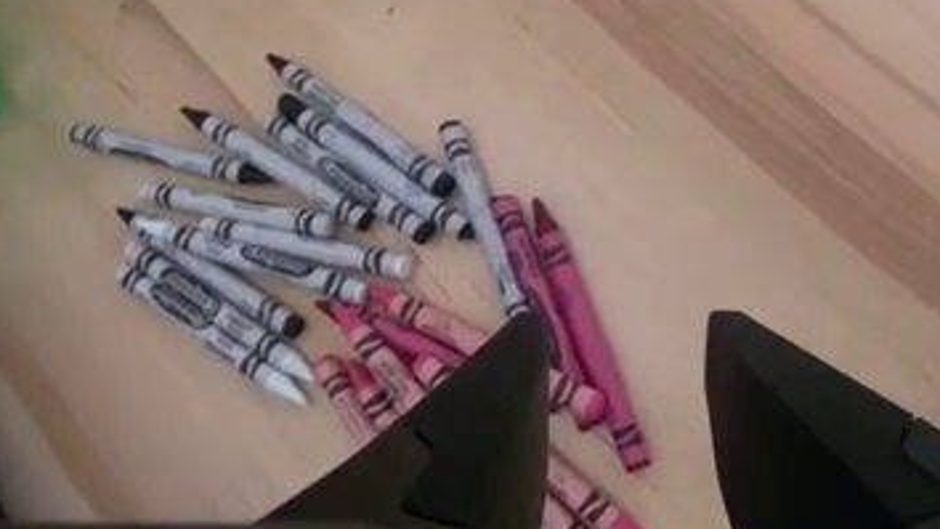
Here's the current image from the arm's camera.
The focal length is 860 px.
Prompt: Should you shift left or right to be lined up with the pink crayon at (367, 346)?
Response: Left.

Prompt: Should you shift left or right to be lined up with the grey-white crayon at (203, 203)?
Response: Left.

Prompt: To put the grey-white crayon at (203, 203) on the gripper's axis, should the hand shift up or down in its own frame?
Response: Down.

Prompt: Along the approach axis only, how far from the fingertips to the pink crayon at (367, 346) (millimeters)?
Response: 149 mm.

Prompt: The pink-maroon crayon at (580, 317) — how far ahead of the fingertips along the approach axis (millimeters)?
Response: 148 mm.

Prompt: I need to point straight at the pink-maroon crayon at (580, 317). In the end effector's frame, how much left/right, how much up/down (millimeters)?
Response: Left by 3 mm; down by 77 mm.

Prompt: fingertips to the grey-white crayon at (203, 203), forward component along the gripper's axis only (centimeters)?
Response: 19.7 cm.

